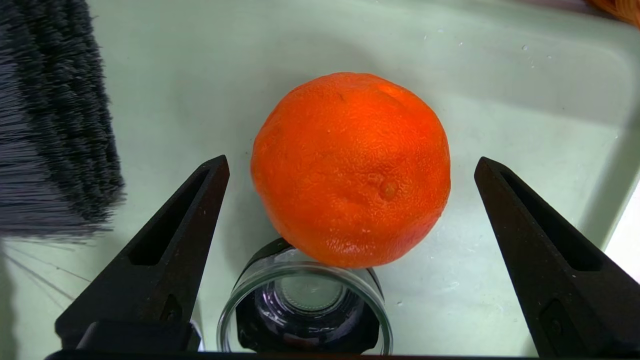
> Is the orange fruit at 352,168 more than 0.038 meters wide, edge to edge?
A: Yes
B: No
A: Yes
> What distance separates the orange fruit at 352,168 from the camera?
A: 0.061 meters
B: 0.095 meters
B: 0.095 meters
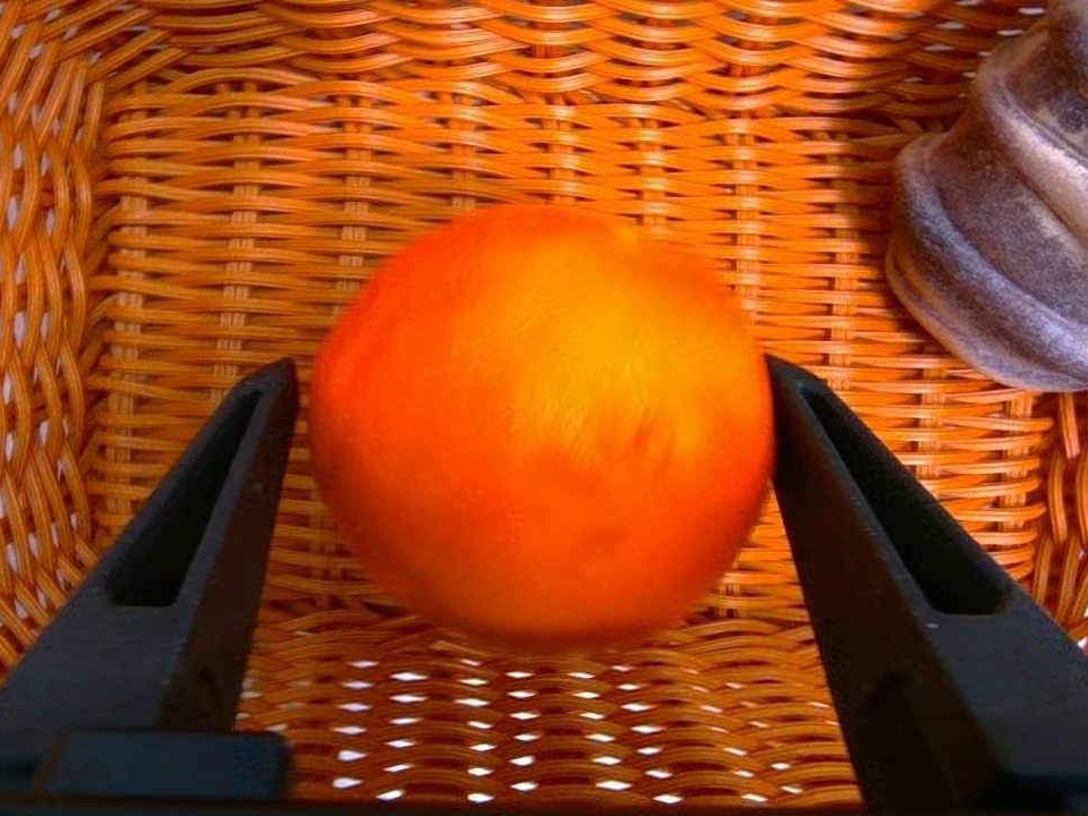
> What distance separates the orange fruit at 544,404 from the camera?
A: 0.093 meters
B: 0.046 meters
A: 0.093 meters
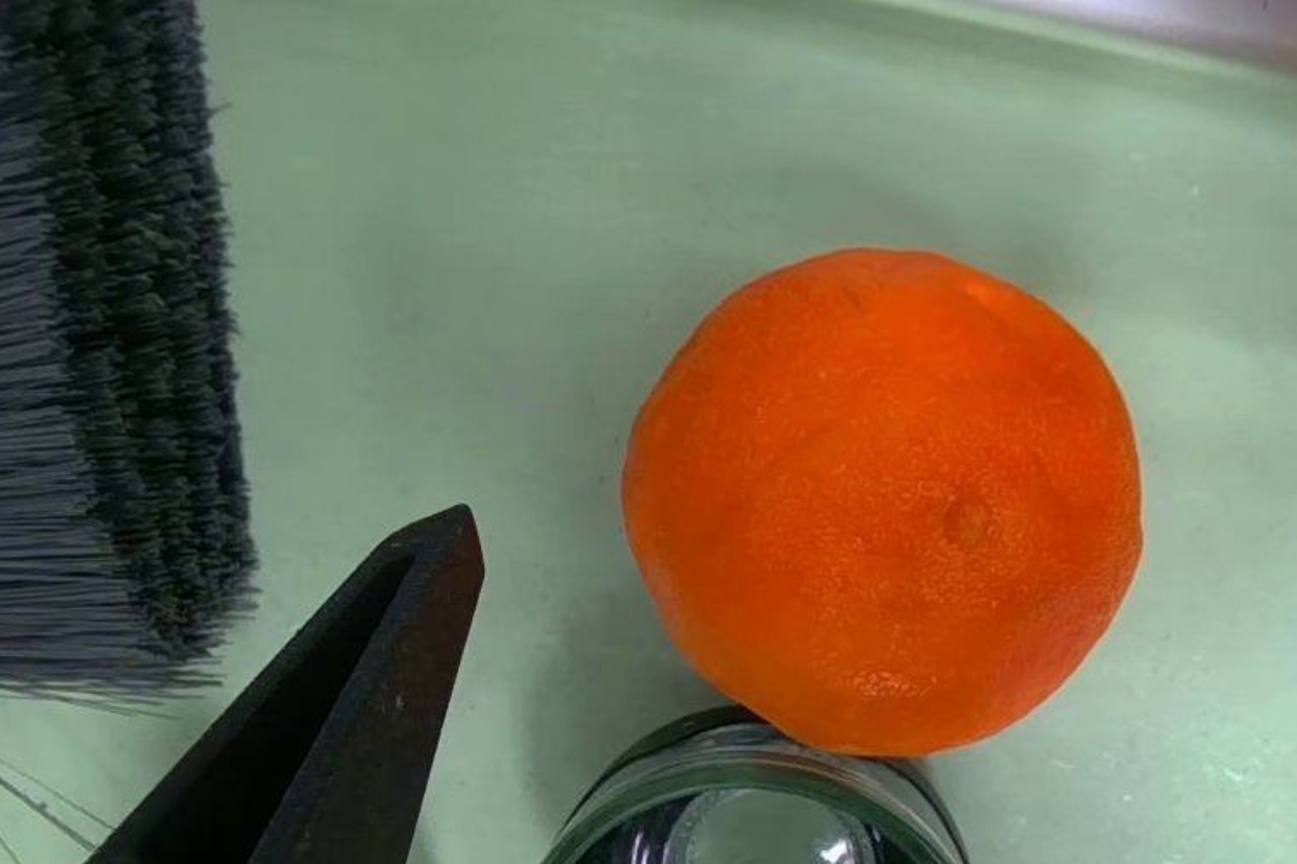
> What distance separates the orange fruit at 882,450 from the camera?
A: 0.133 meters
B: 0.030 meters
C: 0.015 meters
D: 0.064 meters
A: 0.133 meters
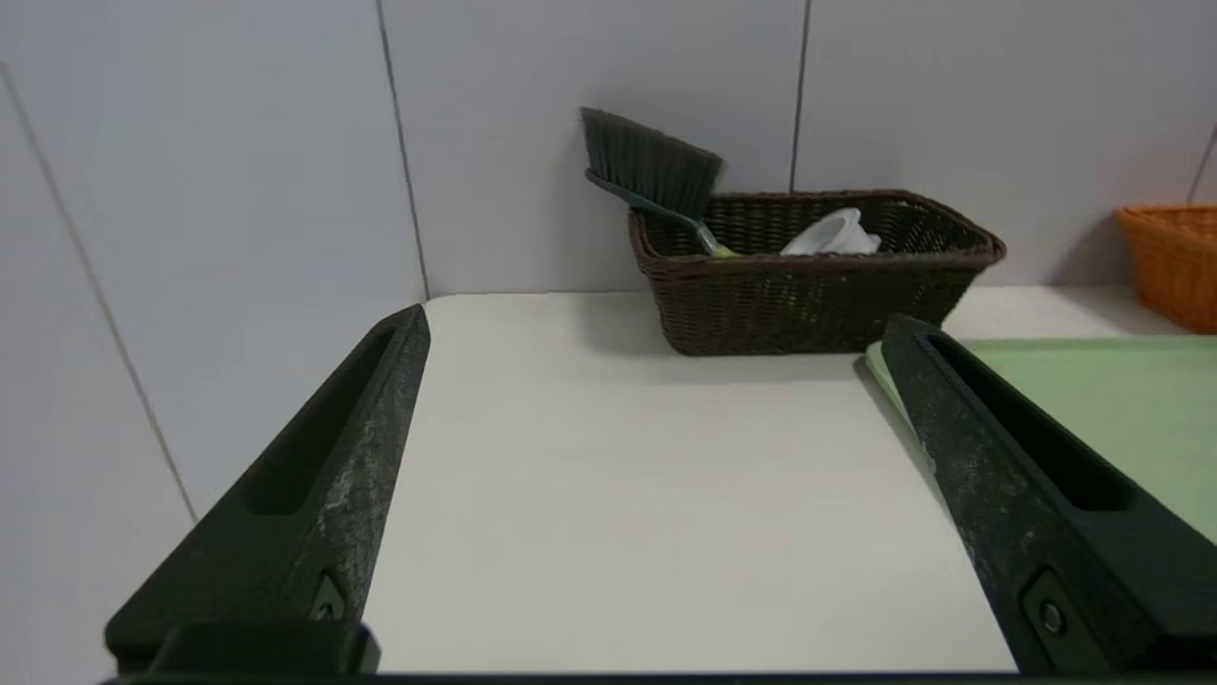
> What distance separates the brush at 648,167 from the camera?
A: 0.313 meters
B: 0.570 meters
B: 0.570 meters
